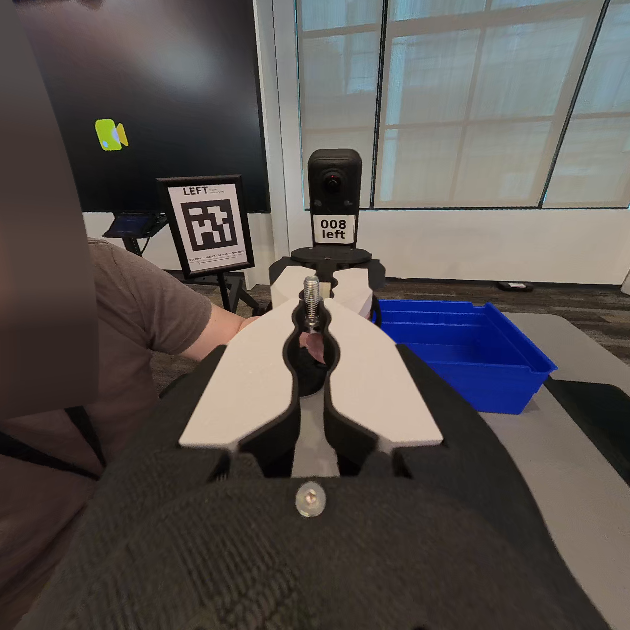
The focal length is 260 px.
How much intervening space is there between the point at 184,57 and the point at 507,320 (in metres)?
1.62

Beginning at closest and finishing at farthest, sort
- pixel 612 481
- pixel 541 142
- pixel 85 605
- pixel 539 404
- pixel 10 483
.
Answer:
1. pixel 85 605
2. pixel 10 483
3. pixel 612 481
4. pixel 539 404
5. pixel 541 142

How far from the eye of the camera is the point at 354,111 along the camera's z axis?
7.907 ft

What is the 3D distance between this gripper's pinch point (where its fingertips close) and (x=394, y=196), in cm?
289.7

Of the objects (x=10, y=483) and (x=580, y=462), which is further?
(x=580, y=462)

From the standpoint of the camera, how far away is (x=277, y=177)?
2515mm

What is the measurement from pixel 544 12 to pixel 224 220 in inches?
117.11

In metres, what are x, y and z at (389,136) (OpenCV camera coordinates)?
(0.689, -1.650, 2.450)

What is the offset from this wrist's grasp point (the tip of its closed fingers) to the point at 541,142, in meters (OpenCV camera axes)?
(1.958, -1.482, 2.140)

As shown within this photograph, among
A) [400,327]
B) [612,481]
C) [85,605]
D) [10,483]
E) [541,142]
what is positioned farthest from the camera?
[541,142]

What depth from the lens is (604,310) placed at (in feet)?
7.38

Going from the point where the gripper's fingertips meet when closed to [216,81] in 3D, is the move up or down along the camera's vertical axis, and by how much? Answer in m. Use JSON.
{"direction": "up", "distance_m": 1.042}

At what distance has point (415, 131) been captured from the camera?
240.0 centimetres

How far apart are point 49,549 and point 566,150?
140.54 inches

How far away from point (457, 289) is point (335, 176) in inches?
114.60

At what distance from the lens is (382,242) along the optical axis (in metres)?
2.81

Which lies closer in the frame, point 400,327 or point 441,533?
point 441,533

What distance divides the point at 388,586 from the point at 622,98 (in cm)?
360.8

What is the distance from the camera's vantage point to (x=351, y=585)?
40 mm

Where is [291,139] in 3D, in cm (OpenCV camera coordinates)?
(-22.0, -166.9, 251.0)

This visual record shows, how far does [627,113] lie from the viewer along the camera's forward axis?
211.3 cm

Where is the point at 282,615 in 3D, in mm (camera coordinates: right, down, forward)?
(-5, 43, 38)

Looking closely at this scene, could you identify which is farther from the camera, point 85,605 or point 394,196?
point 394,196

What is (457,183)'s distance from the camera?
2525mm

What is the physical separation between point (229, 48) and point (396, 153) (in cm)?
182.9

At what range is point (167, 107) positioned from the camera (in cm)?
127.0

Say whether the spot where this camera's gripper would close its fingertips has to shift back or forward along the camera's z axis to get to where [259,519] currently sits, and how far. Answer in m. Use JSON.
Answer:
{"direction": "back", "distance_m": 0.098}
